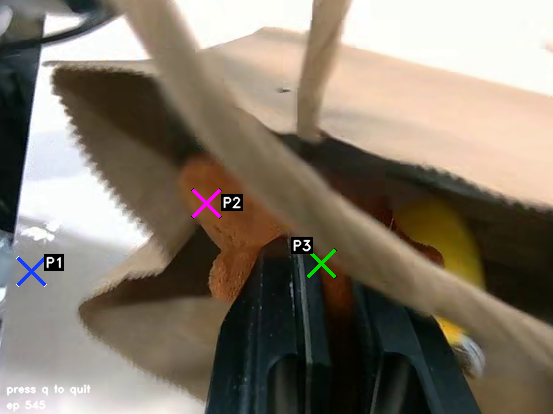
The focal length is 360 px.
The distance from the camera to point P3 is 7.2cm.
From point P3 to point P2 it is 4.2cm.
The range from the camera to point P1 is 19.8cm.
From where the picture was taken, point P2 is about 10.1cm away.
